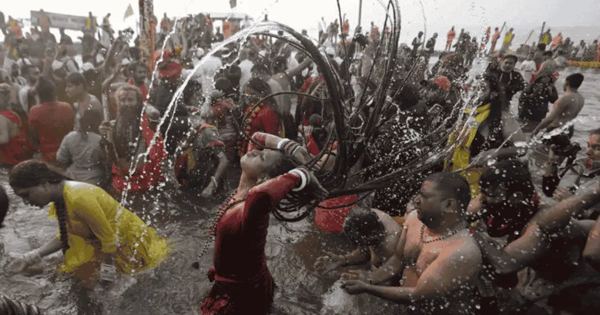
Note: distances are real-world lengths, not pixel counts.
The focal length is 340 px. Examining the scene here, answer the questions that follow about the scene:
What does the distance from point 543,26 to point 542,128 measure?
19308 mm

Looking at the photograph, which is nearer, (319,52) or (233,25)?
(319,52)

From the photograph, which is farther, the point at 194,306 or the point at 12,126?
the point at 12,126

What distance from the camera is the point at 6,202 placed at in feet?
6.25

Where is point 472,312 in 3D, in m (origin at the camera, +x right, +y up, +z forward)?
(1.21, -1.09, 2.38)

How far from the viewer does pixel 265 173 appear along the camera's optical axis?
97.6 inches

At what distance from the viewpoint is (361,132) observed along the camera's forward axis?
9.01ft

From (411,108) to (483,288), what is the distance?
6.88ft

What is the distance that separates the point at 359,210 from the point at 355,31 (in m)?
4.46

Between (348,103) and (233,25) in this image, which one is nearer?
(348,103)

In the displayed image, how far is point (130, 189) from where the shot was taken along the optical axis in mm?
4884

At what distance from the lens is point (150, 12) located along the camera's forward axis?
6.98 metres

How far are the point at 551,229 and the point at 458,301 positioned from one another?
81cm

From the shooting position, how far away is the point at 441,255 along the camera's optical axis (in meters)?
2.15

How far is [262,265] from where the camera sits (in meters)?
2.43

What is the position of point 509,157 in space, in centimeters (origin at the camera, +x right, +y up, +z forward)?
(235, 0, 380)

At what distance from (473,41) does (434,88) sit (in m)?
11.8

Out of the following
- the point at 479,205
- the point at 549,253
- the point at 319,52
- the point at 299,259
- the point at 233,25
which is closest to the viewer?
the point at 319,52

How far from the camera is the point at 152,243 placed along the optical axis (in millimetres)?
3326

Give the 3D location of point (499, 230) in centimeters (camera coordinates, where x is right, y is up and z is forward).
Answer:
(162, -60, 277)

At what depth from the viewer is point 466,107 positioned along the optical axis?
4671 millimetres

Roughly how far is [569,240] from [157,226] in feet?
14.1

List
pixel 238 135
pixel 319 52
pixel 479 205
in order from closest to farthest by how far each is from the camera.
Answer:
pixel 319 52, pixel 479 205, pixel 238 135
